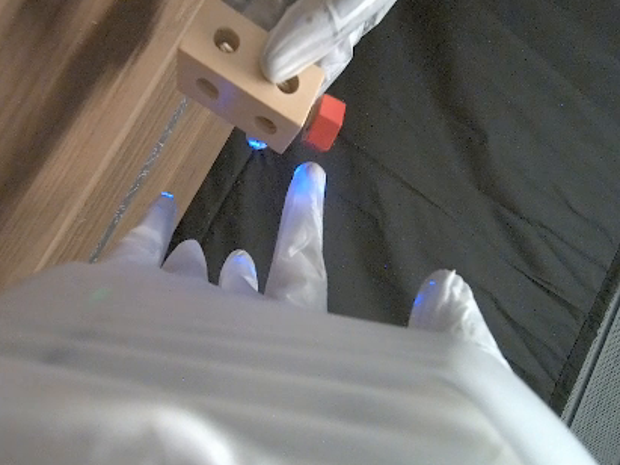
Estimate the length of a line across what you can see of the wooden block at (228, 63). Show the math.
Physical size ≈ 5.9 cm
Edge pixels: (184, 36), (308, 113)
Apparent size = √((308 - 184)² + (113 - 36)²) = 146 px
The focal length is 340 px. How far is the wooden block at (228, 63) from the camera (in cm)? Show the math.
Distance from the camera = focal length · physical size / apparent size = 340 · 5.9 / 146 = 13.7 cm
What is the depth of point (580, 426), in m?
1.052
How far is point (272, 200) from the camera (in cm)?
62.7
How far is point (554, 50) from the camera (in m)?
0.699
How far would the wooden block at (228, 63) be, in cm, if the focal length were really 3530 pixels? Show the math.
Distance from the camera = focal length · physical size / apparent size = 3530 · 5.9 / 146 = 142.7 cm
